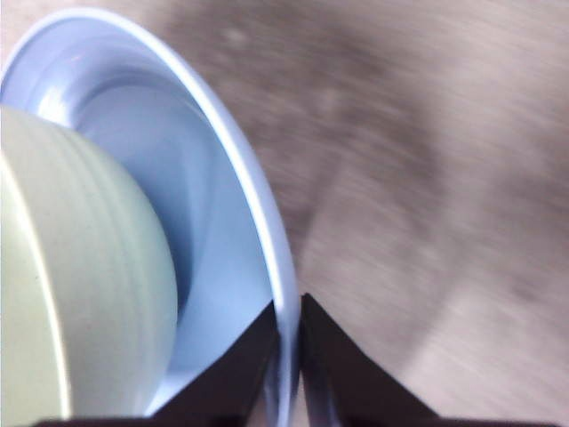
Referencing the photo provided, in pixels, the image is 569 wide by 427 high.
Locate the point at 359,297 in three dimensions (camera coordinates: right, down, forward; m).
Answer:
(0.026, 0.032, 0.153)

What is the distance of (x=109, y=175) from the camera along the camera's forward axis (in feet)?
0.422

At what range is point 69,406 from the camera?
9.3 centimetres

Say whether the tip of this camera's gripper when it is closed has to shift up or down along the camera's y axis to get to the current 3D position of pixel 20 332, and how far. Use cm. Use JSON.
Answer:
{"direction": "down", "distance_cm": 2.3}

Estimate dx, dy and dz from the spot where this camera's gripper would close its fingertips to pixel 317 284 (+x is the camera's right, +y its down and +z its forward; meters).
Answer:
(0.010, -0.001, 0.038)

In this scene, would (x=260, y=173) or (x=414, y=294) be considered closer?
(x=260, y=173)

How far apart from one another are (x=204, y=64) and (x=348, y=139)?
7.8 centimetres

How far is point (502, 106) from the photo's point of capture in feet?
0.401

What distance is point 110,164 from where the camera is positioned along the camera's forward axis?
5.38 inches

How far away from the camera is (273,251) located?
9.5 cm

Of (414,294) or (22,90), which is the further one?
(22,90)

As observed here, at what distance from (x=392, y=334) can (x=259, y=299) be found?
0.054 m

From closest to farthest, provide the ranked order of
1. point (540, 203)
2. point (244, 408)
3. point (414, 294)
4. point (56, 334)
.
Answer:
point (244, 408) < point (56, 334) < point (540, 203) < point (414, 294)

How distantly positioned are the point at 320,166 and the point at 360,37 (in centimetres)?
4.8

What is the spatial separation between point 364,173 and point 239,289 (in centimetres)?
6.1

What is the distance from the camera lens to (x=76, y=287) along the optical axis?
0.323ft

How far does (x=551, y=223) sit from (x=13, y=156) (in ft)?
0.483

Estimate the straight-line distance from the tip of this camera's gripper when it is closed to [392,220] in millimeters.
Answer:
48

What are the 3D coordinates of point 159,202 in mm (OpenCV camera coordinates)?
(-52, -4, 159)

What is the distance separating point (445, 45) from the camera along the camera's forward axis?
0.422ft

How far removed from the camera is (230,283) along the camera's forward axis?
0.139m

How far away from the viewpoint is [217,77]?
0.177 meters

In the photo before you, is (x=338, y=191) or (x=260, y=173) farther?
(x=338, y=191)

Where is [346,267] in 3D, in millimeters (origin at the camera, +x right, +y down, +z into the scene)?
(21, 21, 154)

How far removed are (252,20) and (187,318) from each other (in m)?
0.122

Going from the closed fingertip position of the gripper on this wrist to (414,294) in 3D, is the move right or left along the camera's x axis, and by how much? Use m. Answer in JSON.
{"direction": "right", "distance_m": 0.042}

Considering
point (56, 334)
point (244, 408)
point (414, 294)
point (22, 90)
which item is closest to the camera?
point (244, 408)
